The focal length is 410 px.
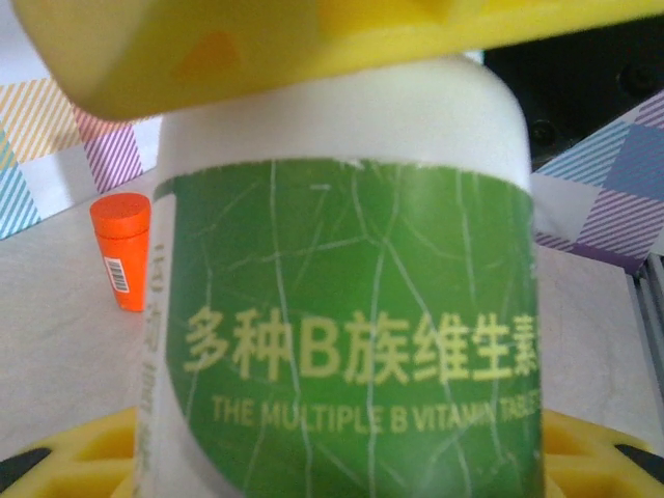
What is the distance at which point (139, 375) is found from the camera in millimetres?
347

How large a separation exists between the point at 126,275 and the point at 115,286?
24 millimetres

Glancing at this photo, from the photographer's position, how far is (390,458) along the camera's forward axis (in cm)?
4.7

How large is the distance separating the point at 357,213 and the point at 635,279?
2.134 ft

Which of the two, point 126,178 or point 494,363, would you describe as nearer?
point 494,363

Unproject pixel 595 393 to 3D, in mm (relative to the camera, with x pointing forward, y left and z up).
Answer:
(361, -240, -128)

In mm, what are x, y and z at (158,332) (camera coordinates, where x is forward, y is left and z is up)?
(56, 23, -11)

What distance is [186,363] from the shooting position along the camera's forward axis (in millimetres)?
52

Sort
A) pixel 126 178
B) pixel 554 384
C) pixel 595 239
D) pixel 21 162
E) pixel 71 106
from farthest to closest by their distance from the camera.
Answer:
pixel 126 178 → pixel 595 239 → pixel 71 106 → pixel 21 162 → pixel 554 384

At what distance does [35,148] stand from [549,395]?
2.068 ft

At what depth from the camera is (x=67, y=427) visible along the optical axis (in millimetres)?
304

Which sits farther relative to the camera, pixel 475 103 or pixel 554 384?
pixel 554 384

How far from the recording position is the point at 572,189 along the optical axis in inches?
22.19

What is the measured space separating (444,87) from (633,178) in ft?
2.017

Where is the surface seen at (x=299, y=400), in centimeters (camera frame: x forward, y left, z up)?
(4.7, 0.3, -1.8)

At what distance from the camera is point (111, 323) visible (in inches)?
15.45

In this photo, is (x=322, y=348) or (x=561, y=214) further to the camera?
(x=561, y=214)

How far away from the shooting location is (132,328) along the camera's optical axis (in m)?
0.389

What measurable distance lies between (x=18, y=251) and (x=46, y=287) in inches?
3.58

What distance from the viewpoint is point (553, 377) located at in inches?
14.69

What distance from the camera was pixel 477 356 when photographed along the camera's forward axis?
2.01 inches

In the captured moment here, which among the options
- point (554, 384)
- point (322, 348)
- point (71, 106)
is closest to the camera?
point (322, 348)

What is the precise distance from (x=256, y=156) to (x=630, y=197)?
642 mm
